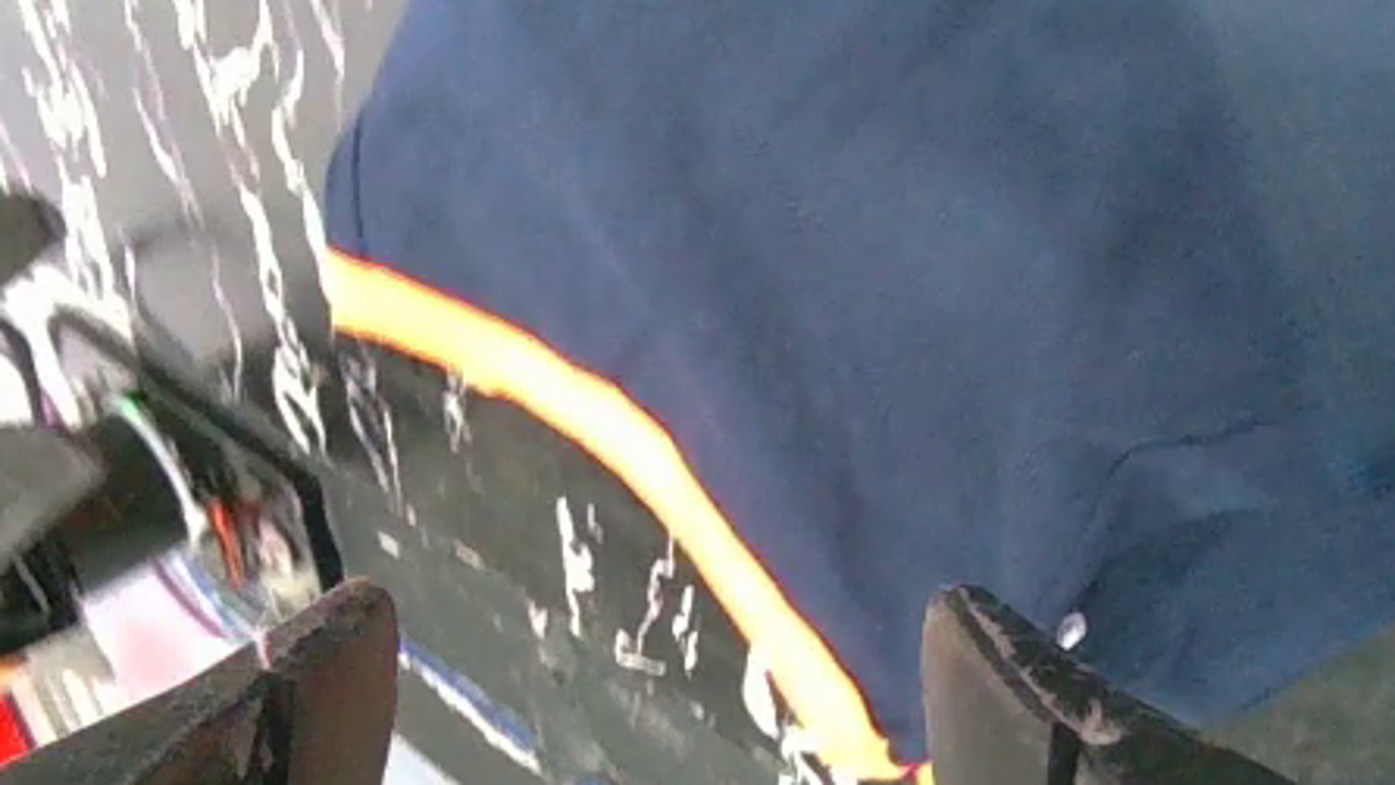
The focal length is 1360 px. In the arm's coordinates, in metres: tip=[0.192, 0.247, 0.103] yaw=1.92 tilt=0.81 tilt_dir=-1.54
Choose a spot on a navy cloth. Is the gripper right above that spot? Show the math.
Navy cloth: pixel (1168, 251)
Spot straight below the gripper: (1026, 356)
Error right in the image ≈ 0.016 m
Error up in the image ≈ 0.022 m
Image right, in the arm's axes = (cos(yaw), sin(yaw)) = (cos(1.92), sin(1.92)) = (-0.342, 0.940)
Image up, in the arm's axes = (-sin(yaw), cos(yaw)) = (-0.940, -0.342)
Move = error right × image right + error up × image up = 0.016 × (-0.342, 0.940) + 0.022 × (-0.940, -0.342) = (-0.026, 0.008) m
New position = tip + move = (0.192, 0.247) + (-0.026, 0.008) = (0.166, 0.255) m
Distance to move = √((-0.026)² + 0.008²) = 0.027 m
Lined up (within 0.02 m)? 0.027 ≥ 0.02, so no
